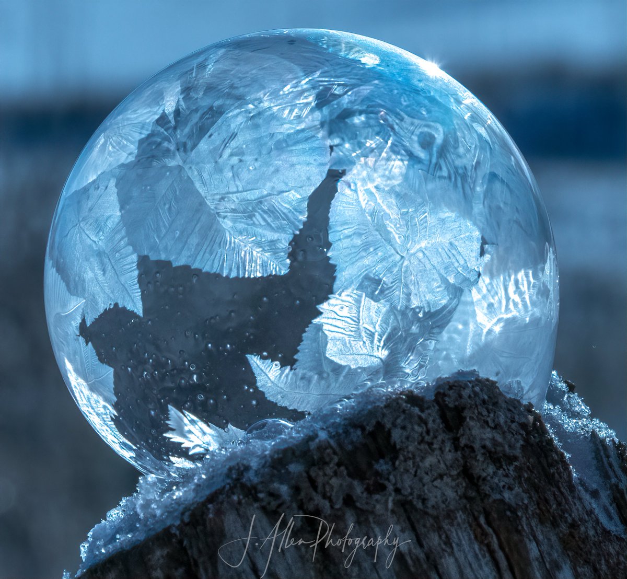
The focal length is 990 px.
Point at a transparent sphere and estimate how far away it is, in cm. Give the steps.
Location: (293, 244)
Edge pixels: (49, 300), (534, 191)
Apparent size = √((534 − 49)² + (300 − 191)²) = 497 px
Physical size ≈ 7.7 cm
Distance = focal length × physical size / apparent size = 990 × 7.7 / 497 = 15.3 cm
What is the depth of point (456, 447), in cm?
14.9
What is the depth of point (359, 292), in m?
0.148
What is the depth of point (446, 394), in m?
0.152
